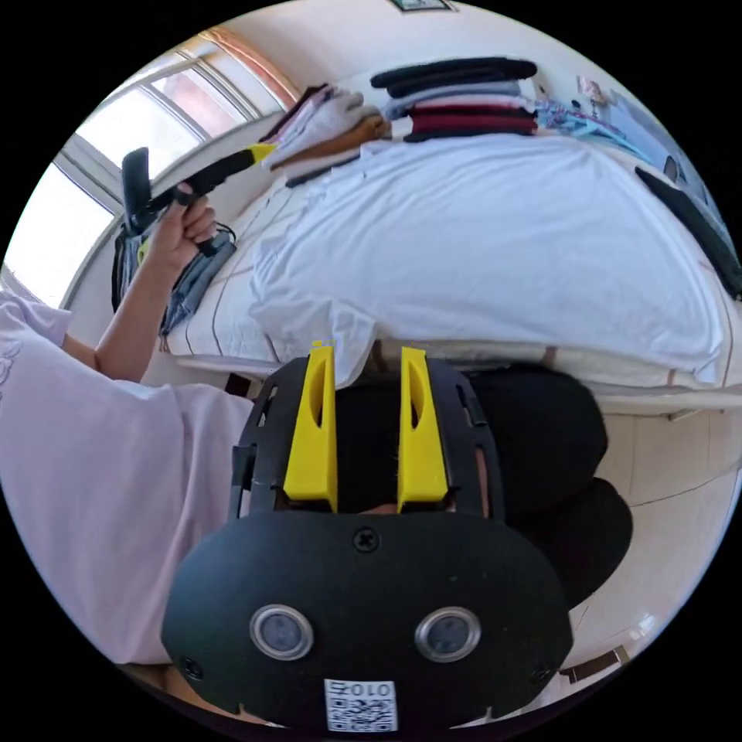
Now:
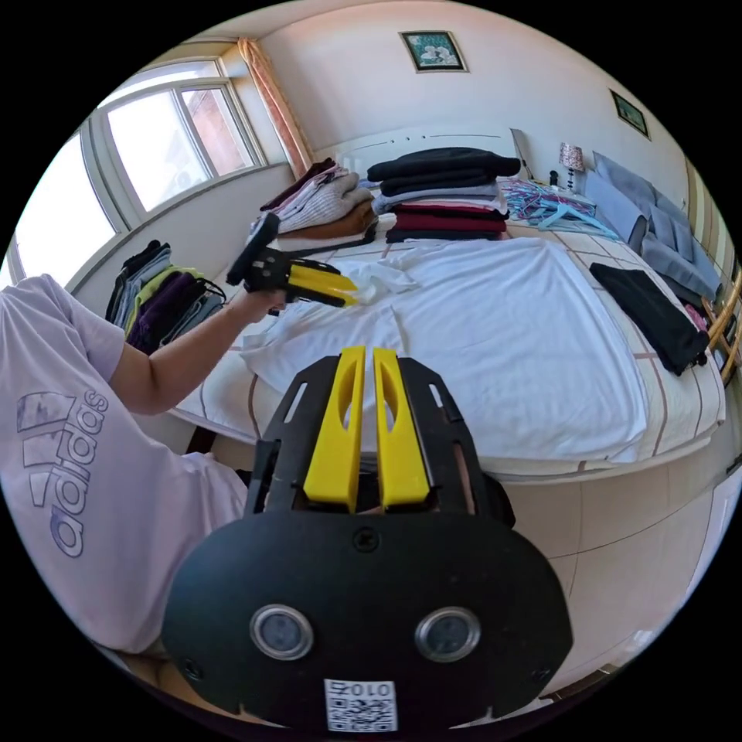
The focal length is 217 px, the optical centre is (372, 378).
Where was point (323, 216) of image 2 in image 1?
[328, 132]
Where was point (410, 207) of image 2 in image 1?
[425, 108]
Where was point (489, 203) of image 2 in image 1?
[513, 100]
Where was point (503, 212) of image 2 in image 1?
[530, 111]
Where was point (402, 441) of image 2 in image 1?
moved
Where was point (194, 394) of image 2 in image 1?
[205, 332]
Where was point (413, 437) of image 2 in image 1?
moved
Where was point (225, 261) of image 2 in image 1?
[233, 212]
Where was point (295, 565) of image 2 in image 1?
on the gripper
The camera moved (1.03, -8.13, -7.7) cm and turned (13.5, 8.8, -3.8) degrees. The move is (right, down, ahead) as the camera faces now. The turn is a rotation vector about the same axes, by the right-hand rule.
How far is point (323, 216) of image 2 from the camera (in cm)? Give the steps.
Match in image 1: (328, 132)
Lens distortion: too large to triangulate
Depth by eye ~ 54.6 cm
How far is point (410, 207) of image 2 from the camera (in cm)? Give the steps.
Match in image 1: (425, 108)
Lens distortion: too large to triangulate
Depth by eye ~ 48.4 cm
